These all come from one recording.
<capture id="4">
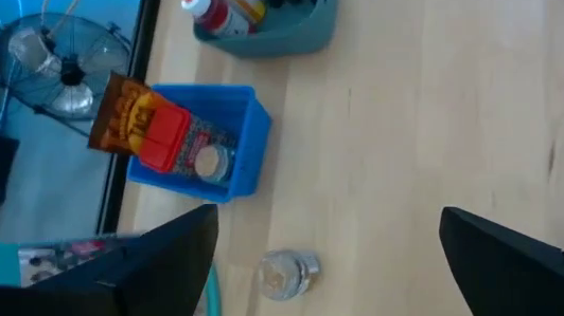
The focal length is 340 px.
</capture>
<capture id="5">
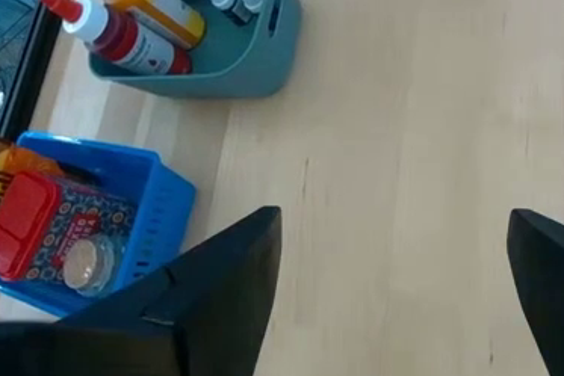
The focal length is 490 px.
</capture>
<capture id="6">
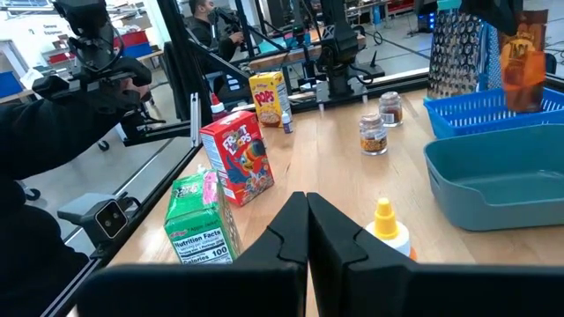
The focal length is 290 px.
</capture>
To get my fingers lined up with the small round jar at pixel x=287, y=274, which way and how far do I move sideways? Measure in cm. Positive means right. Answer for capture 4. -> -1.7
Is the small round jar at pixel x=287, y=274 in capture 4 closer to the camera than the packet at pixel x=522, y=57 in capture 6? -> yes
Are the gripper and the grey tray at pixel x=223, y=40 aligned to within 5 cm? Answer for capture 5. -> no
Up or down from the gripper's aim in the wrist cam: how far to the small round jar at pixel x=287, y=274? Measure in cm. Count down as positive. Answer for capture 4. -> 12.9
